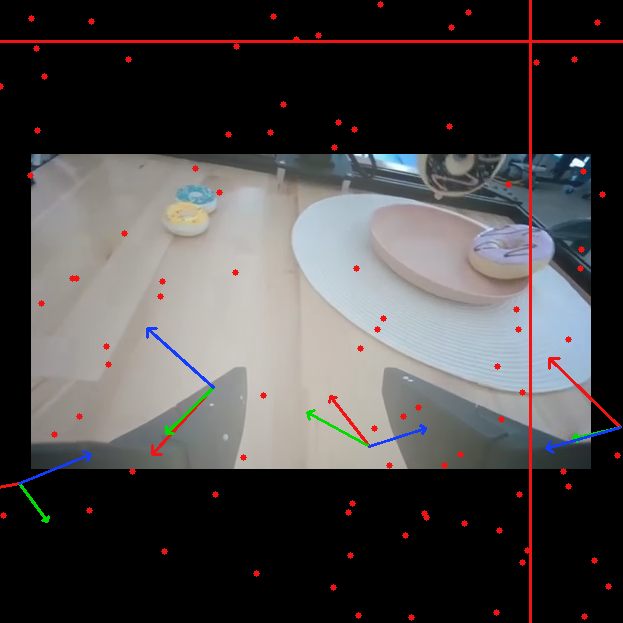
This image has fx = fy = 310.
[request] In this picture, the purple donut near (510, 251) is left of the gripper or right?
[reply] Right.
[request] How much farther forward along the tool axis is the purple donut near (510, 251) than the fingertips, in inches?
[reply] 10.3 in.
